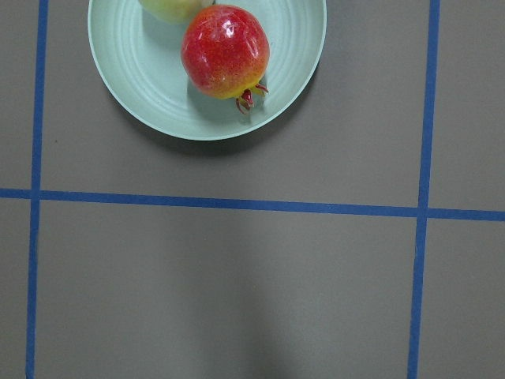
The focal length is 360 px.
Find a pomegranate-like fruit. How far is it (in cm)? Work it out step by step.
Position in the image: (226, 52)
Edge pixels: (186, 32), (264, 72)
Apparent size = sqrt((264 - 186)^2 + (72 - 32)^2) = 88 px
Physical size ≈ 7.5 cm
Distance from the camera = focal length * physical size / apparent size = 360 * 7.5 / 88 = 30.7 cm
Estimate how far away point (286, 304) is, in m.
0.38
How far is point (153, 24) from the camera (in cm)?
37.0
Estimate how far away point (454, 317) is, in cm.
37.2
